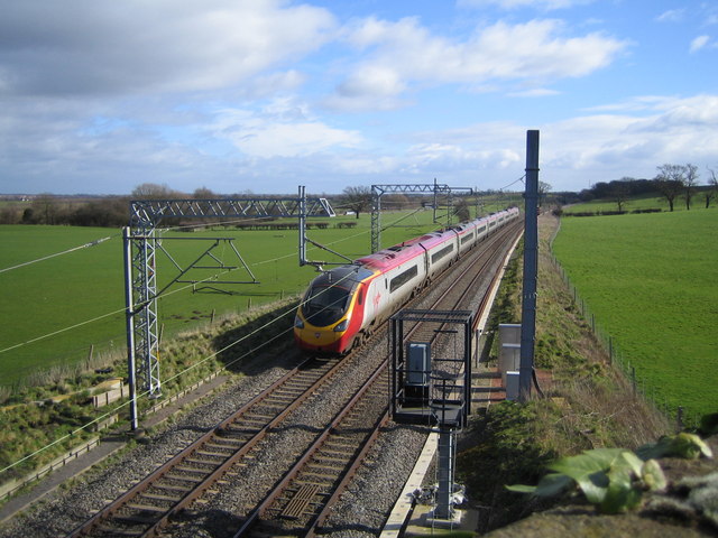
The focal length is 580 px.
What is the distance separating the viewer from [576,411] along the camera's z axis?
41.9 ft

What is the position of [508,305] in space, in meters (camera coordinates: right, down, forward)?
(7.04, 1.71, 27.41)

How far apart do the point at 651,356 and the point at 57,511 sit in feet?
71.1

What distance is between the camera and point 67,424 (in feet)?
45.6

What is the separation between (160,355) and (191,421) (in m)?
5.01

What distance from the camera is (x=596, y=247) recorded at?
63.3 m

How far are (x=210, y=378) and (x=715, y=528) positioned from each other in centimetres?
1610

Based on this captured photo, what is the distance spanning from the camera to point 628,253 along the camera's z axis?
57156 millimetres

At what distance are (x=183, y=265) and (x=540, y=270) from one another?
3190cm

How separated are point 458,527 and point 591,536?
6.83m

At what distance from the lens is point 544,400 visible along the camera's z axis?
1343cm

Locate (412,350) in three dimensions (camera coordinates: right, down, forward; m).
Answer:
(1.02, 1.56, 11.20)

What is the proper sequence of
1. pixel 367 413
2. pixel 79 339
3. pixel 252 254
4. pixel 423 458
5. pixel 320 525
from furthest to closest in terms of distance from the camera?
pixel 252 254
pixel 79 339
pixel 367 413
pixel 423 458
pixel 320 525

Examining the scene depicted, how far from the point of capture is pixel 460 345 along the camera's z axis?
20.7 meters

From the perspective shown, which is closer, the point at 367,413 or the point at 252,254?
the point at 367,413

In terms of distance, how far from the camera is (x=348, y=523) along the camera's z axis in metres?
9.77

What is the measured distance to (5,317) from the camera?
3250 cm

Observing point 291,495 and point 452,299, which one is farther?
point 452,299

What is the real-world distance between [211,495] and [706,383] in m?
17.2

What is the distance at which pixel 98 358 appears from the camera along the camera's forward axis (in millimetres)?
20719

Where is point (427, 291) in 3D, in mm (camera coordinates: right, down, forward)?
(3704, 1235, 31297)

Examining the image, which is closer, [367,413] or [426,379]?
[426,379]

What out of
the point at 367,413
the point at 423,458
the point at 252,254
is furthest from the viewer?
the point at 252,254
